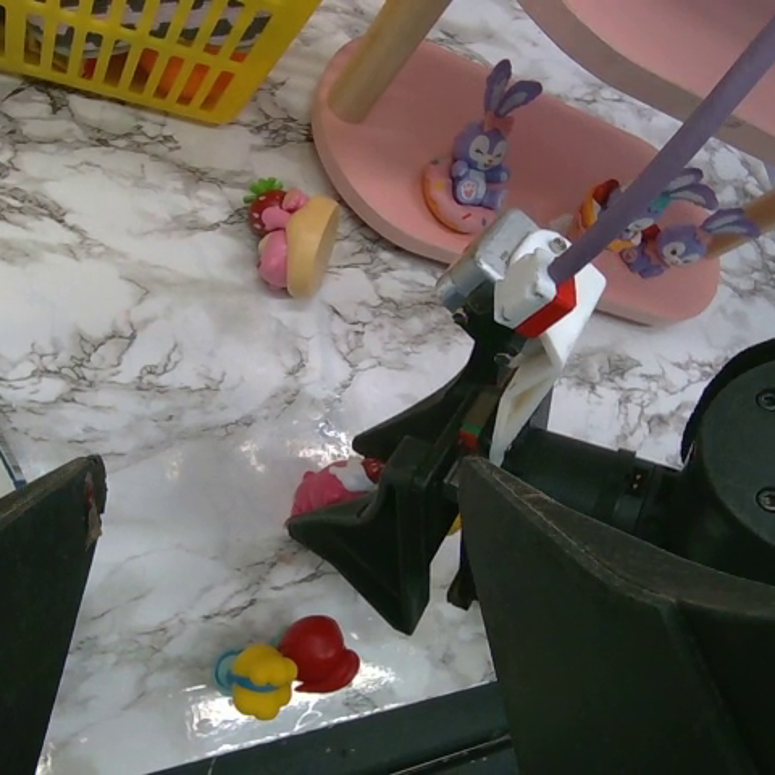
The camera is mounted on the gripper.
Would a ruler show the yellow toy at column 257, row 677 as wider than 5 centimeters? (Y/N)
N
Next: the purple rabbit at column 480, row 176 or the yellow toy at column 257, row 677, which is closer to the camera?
the yellow toy
